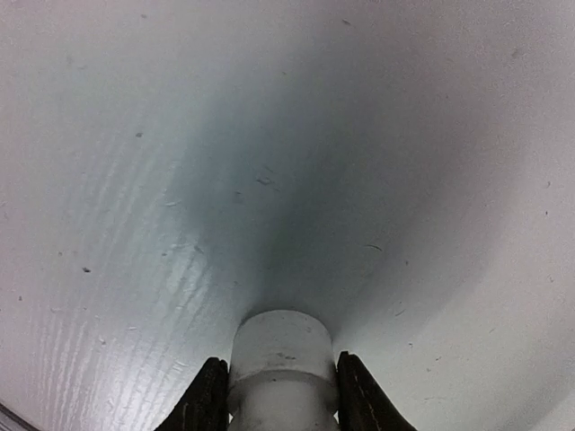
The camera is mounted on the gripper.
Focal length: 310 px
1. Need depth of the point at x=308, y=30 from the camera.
7.9cm
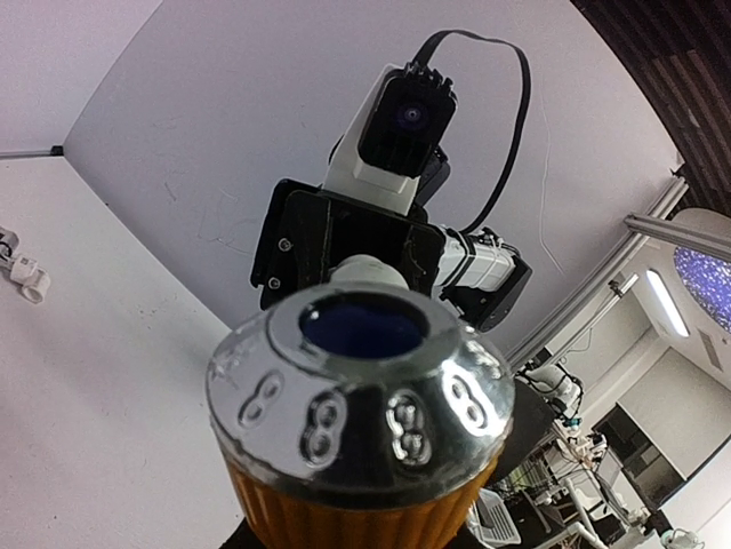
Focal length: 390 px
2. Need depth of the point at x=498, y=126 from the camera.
65.1cm
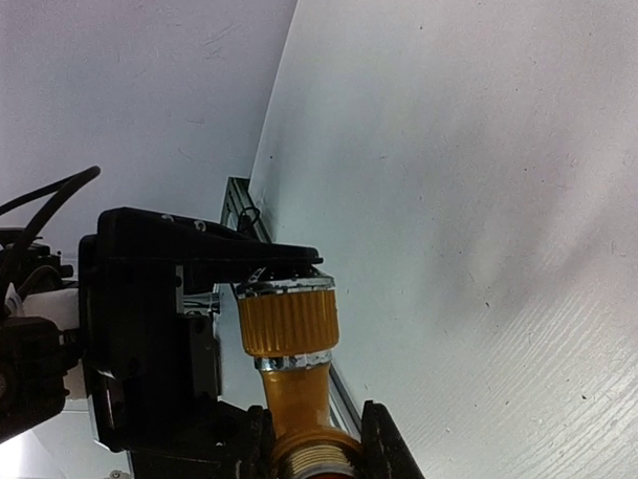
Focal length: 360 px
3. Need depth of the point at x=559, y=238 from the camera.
16.2cm
